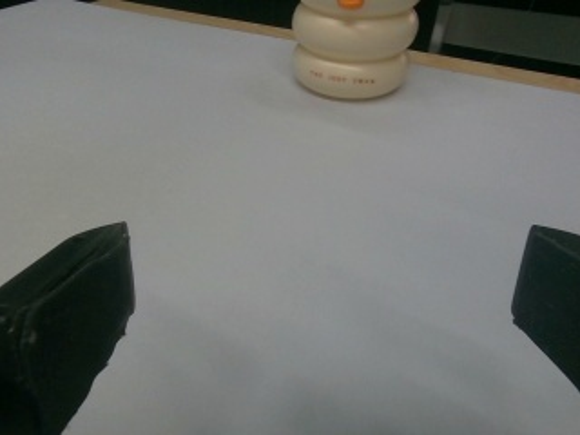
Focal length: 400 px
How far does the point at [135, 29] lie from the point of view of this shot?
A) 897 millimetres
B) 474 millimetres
B

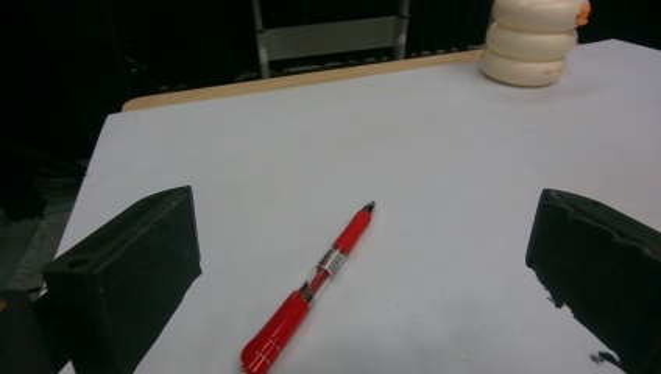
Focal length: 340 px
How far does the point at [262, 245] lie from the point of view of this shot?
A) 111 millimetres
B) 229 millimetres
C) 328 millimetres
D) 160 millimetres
B

